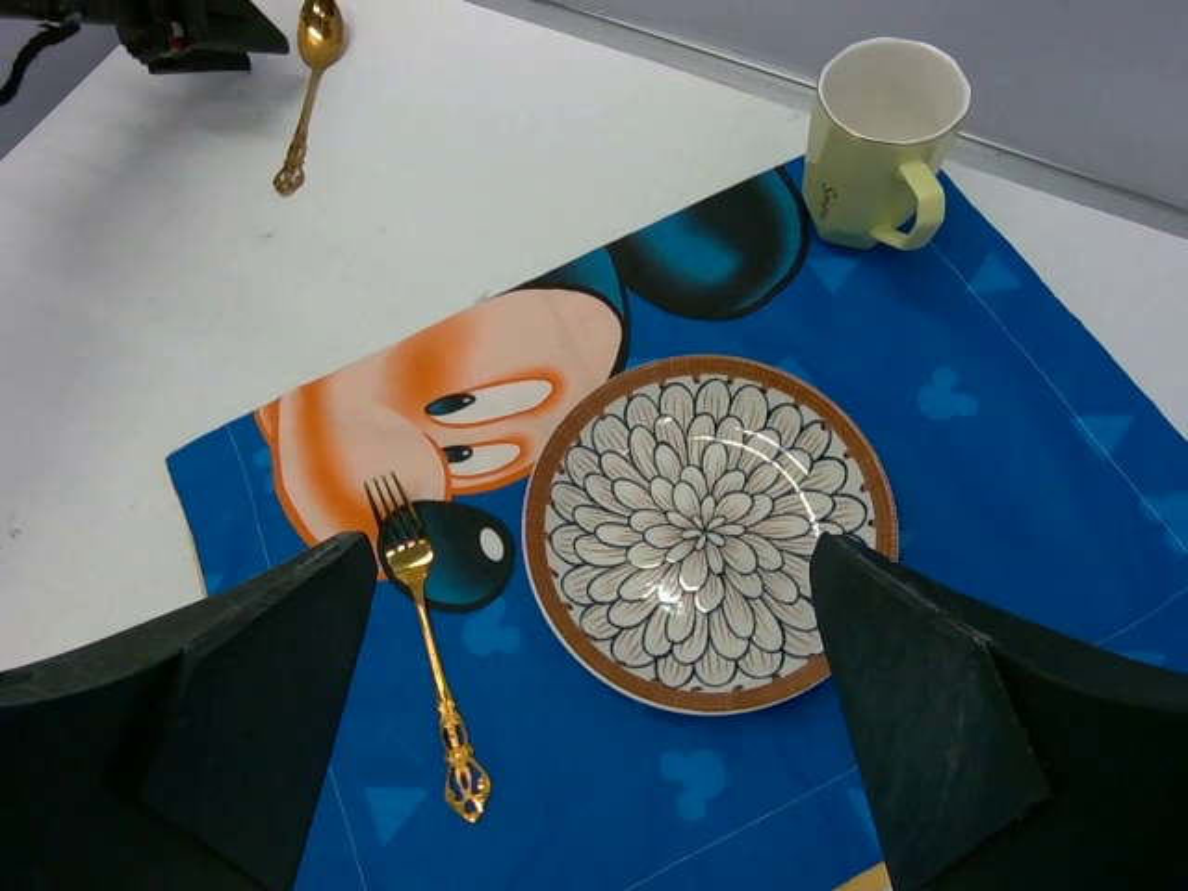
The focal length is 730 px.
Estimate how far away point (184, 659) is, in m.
0.083
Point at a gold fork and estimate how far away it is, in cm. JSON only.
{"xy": [401, 542], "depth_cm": 45.3}
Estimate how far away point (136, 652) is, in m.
0.084
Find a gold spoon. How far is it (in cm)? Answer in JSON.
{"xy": [320, 32], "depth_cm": 62.1}
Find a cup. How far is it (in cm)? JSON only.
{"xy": [893, 97], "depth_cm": 43.2}
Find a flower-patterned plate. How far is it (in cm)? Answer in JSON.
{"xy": [687, 490], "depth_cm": 43.9}
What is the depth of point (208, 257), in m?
0.566
